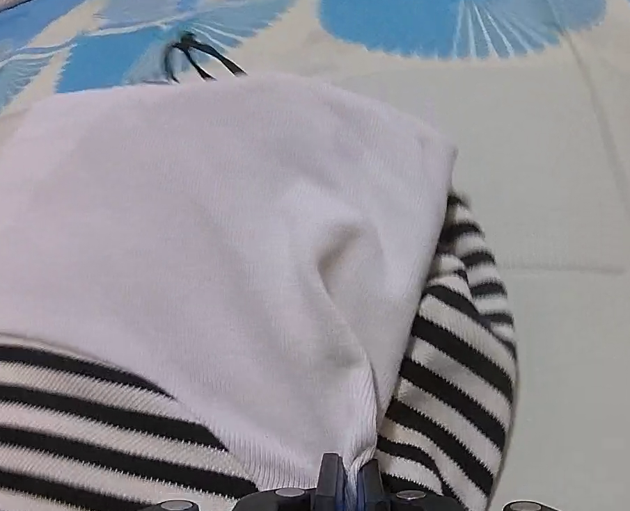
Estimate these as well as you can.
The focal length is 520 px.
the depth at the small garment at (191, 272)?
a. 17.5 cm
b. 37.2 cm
a.
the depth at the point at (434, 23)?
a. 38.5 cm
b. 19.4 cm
a.
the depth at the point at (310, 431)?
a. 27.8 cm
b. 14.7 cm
b.
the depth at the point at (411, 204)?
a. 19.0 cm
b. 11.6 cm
a.
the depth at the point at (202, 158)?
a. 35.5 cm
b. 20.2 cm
b.
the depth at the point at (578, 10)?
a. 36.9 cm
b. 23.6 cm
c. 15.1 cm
a.
